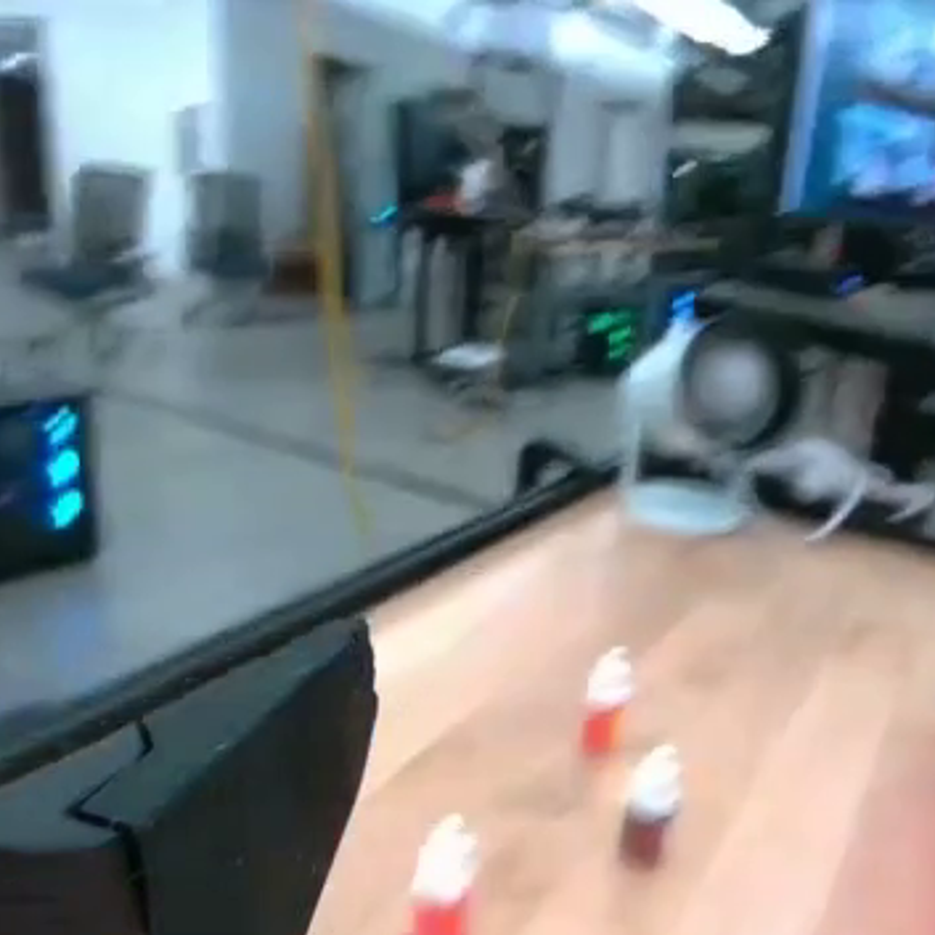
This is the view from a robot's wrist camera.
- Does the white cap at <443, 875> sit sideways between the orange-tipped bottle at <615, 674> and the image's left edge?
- yes
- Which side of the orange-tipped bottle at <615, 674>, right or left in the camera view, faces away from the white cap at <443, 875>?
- right
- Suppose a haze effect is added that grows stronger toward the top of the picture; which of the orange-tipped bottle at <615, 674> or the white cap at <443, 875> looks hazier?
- the orange-tipped bottle
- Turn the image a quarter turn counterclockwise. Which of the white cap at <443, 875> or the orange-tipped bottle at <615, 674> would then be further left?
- the orange-tipped bottle
